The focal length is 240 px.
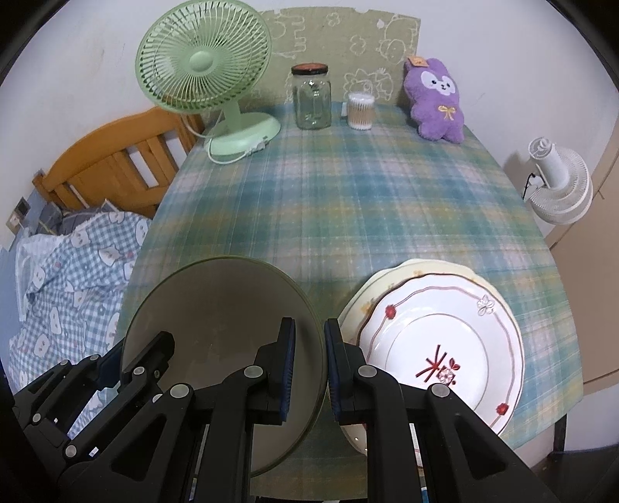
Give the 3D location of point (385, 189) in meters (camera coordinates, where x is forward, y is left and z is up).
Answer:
(0.337, -0.119, 0.115)

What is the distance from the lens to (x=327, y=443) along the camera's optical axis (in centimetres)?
17.9

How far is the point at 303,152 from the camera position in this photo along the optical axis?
40.1 centimetres

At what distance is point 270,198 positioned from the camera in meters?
0.34

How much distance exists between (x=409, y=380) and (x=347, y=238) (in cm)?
18.2

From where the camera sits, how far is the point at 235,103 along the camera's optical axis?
1.257ft

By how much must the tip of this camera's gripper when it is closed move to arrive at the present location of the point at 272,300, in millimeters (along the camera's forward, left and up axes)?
(8, 22, 16)

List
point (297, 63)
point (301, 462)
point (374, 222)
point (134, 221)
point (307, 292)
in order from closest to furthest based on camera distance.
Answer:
1. point (301, 462)
2. point (307, 292)
3. point (374, 222)
4. point (297, 63)
5. point (134, 221)

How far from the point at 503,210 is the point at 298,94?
1.434ft

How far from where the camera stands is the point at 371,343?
0.593 feet

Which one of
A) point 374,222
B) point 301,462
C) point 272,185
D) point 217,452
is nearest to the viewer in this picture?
point 217,452

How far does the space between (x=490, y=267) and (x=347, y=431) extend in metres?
0.28

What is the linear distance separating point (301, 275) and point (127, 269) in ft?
1.94

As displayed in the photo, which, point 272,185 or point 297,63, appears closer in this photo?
point 272,185

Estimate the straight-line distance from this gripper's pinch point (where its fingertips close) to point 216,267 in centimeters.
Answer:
6.9

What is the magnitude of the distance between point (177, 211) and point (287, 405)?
1.218ft

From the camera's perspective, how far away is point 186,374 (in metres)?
0.14

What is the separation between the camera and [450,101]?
353 mm

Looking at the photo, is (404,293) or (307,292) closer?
(404,293)

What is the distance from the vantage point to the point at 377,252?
28.2 cm

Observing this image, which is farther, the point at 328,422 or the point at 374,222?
the point at 374,222

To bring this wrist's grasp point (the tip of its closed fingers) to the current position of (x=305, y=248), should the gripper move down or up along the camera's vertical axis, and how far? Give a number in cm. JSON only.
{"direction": "up", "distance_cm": 5.6}

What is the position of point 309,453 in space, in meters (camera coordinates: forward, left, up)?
(0.174, -0.001, -0.178)

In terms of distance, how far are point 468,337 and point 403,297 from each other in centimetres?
8.7

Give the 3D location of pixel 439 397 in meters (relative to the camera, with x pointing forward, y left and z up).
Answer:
(0.062, -0.044, -0.044)

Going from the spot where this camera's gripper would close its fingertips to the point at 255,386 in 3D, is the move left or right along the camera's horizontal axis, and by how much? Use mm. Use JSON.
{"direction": "left", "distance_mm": 19}

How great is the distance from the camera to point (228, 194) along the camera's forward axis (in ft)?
1.16
